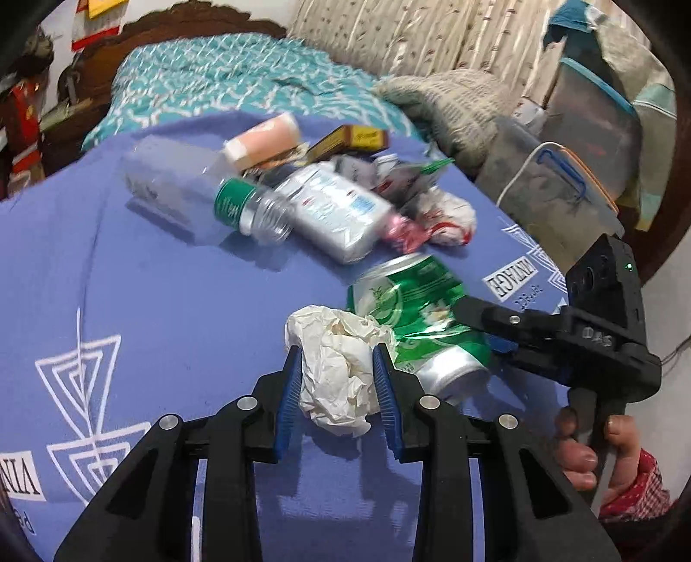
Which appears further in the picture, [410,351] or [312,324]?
[410,351]

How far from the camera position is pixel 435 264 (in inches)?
6.38

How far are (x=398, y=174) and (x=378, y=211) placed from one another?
0.056 metres

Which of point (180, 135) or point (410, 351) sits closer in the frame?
point (410, 351)

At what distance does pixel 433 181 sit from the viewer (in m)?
0.245

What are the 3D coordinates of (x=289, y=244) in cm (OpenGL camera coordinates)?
(-4.3, 4.0, -22.3)

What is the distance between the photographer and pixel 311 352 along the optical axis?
0.372 feet

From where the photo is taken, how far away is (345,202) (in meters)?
0.208

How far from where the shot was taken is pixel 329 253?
0.702 ft

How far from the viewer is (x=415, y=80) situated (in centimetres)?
58.9

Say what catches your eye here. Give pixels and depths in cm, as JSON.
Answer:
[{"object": "white pouch", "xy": [333, 212], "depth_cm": 20.4}, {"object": "crushed green can", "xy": [413, 311], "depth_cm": 15.5}, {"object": "blue bedsheet", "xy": [173, 302], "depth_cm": 15.9}, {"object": "crumpled white paper ball", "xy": [342, 372], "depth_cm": 10.7}, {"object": "green label", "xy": [238, 206], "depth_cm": 17.2}, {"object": "red-and-white wrapper", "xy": [449, 217], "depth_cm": 25.8}]

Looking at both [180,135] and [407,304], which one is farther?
[180,135]

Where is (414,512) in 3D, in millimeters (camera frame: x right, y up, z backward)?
(45, -132, -113)

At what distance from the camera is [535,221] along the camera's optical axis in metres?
0.544

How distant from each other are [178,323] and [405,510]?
18.4 centimetres

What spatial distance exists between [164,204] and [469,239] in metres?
0.305

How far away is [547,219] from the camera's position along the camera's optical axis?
512 mm
